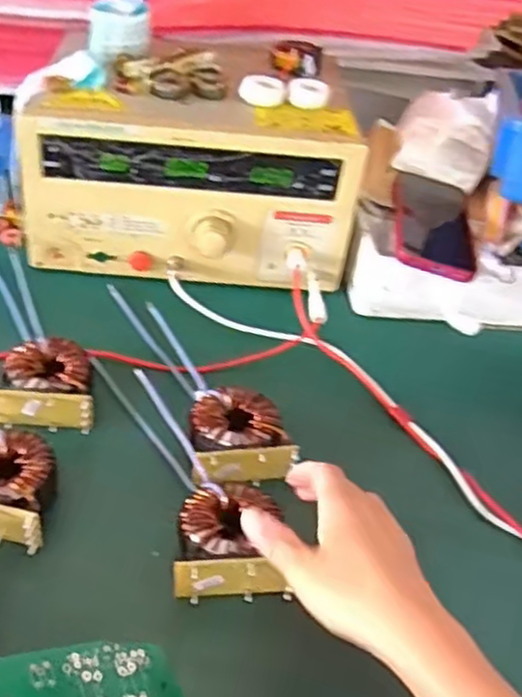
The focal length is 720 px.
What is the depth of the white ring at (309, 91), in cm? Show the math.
Endpoints: (287, 93), (330, 93)
Real size ≈ 4.3 cm
Size in pixels = 330 - 287 = 43 px
Depth = focal length × real size / size in pixels = 720 × 4.3 / 43 = 72.0 cm
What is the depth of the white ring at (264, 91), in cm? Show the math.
Endpoints: (237, 91), (286, 91)
Real size ≈ 4.9 cm
Size in pixels = 286 - 237 = 49 px
Depth = focal length × real size / size in pixels = 720 × 4.9 / 49 = 72.0 cm
